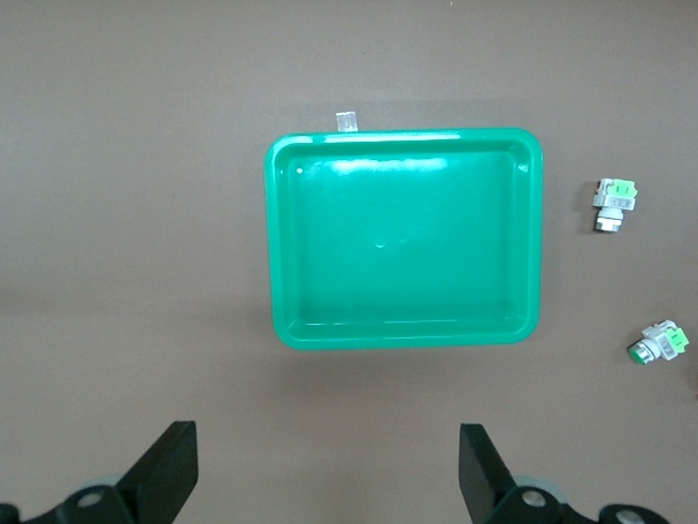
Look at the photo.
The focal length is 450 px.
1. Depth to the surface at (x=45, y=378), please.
around 59.6 cm
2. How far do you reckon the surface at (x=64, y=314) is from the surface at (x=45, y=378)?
around 9.3 cm
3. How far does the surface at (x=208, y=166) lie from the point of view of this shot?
around 55.8 cm
